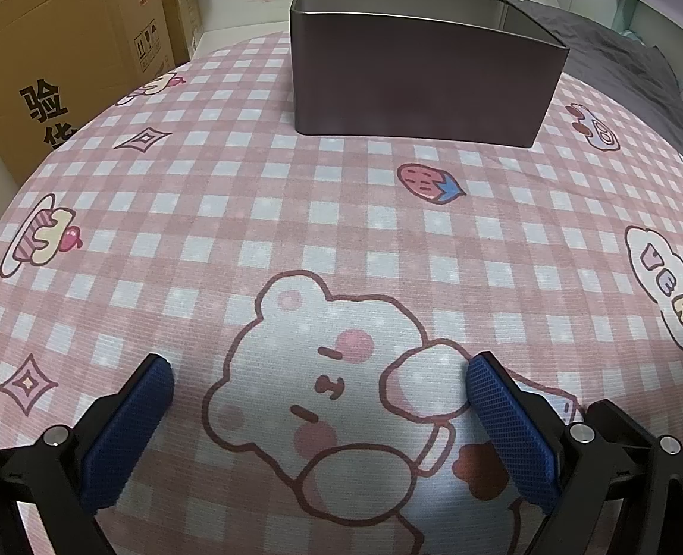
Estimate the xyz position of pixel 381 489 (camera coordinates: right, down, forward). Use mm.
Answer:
(12, 62, 94)

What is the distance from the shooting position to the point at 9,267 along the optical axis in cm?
12.3

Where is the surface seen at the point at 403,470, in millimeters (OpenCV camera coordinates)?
(19, 57, 97)

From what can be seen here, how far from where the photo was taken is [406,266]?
0.138m

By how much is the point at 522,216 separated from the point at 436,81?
3.00 inches

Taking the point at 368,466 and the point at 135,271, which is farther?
the point at 135,271

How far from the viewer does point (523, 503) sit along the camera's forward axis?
90mm

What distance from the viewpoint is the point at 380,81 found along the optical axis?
15.5 centimetres

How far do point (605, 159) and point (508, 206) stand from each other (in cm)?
11.5

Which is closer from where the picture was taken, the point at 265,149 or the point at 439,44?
the point at 439,44

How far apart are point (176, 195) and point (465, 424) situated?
14.9 centimetres

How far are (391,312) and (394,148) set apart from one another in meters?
0.092

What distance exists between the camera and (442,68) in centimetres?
14.9

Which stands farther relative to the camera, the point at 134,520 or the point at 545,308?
the point at 545,308

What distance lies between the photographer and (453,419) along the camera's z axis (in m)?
0.106

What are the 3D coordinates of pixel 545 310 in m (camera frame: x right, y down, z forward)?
(0.081, 0.014, 0.129)

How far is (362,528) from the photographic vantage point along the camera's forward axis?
0.284ft

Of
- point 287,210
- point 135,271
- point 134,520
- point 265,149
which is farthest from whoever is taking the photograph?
point 265,149

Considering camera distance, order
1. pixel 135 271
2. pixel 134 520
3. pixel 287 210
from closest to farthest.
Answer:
1. pixel 134 520
2. pixel 135 271
3. pixel 287 210

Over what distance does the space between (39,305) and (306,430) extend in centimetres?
12.1

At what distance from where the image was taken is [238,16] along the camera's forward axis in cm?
104.2

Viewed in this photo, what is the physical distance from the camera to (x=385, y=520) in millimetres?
88

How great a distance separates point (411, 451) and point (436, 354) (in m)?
0.034
